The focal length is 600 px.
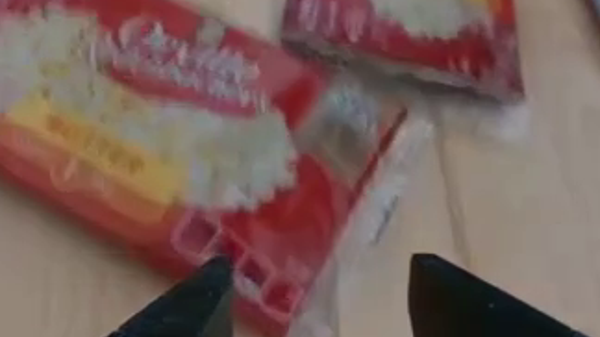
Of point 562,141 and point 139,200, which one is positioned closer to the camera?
point 139,200

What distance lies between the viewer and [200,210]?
0.177 metres

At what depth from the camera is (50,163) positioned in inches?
6.93

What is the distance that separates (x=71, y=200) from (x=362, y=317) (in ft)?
0.307

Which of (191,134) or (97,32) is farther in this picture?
(97,32)

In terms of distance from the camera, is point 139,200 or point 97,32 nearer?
point 139,200

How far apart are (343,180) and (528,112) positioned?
0.341 ft

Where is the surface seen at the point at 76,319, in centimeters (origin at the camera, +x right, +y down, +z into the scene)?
(-6.3, 4.2, 16.4)

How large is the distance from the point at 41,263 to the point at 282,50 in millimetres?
114

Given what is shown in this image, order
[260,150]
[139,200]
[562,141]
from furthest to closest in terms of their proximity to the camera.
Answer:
[562,141] → [260,150] → [139,200]

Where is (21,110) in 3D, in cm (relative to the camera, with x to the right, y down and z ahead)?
(-8.8, -1.8, 18.4)

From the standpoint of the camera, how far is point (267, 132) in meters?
0.201

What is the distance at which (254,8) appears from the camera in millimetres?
263

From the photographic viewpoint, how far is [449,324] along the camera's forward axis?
0.089 meters

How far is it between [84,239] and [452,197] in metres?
0.128

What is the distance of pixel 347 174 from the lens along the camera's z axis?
202mm

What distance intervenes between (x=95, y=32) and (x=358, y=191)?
10.9 centimetres

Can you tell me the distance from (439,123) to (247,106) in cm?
8.2

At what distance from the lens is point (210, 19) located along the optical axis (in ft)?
0.757

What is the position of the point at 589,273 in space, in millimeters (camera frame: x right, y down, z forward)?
(100, 36, 213)

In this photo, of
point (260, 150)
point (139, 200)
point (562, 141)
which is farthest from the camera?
point (562, 141)

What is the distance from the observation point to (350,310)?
18.5 centimetres

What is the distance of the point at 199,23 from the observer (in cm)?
22.8
